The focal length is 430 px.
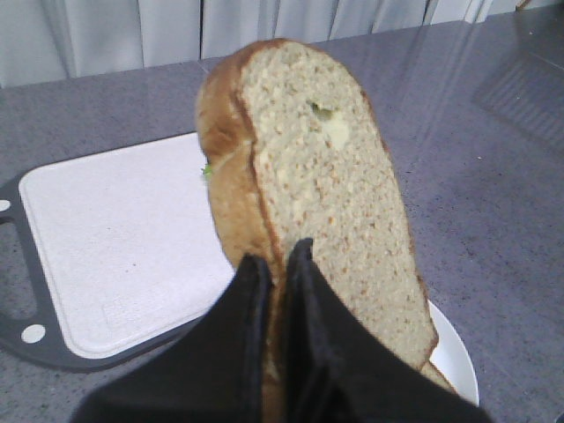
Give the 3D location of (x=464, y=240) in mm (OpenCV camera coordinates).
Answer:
(195, 52, 466)

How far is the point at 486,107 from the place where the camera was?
0.709 meters

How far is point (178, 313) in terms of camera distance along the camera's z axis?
34.8 cm

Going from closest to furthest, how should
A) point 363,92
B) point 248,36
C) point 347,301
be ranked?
point 347,301, point 363,92, point 248,36

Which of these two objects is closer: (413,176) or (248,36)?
(413,176)

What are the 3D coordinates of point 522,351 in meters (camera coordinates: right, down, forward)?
(0.205, 0.136, 0.373)

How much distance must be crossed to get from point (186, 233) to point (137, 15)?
368 mm

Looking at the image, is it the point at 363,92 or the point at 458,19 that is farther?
the point at 458,19

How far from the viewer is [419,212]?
1.607 feet

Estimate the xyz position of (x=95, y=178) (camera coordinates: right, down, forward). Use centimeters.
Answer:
(-19.5, -1.4, 45.2)

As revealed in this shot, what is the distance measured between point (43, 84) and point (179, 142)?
0.223m

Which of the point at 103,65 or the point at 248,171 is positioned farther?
the point at 103,65

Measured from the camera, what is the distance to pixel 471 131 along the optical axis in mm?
641

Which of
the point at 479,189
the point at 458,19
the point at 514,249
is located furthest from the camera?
the point at 458,19

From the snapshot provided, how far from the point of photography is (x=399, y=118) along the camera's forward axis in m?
0.645

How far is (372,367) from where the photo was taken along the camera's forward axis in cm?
6.7

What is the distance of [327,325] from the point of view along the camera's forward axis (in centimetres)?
7.9

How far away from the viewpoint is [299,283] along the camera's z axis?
98 millimetres

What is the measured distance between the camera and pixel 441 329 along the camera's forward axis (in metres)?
0.358

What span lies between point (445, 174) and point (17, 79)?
56.5 cm

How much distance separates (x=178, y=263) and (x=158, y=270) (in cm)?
1.8

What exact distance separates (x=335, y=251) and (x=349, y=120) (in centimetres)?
5.1
